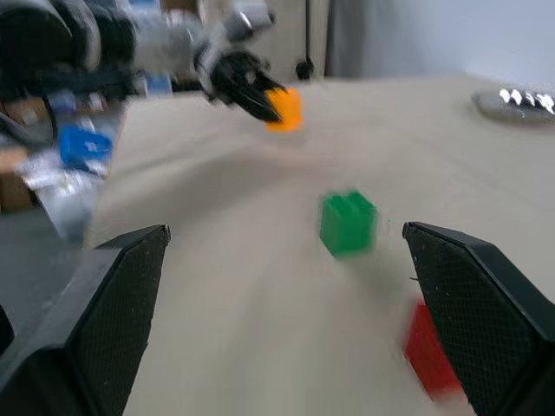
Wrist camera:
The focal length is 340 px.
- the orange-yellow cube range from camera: 16 inches
